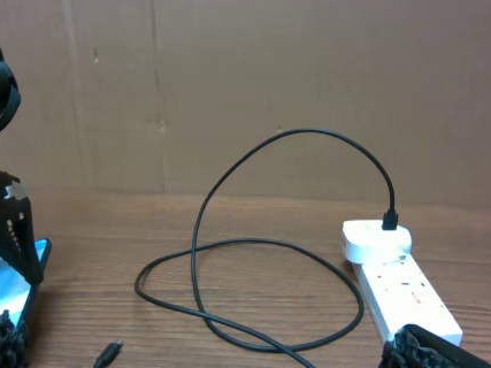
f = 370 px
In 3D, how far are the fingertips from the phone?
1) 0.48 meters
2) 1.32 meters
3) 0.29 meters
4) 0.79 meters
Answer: 3
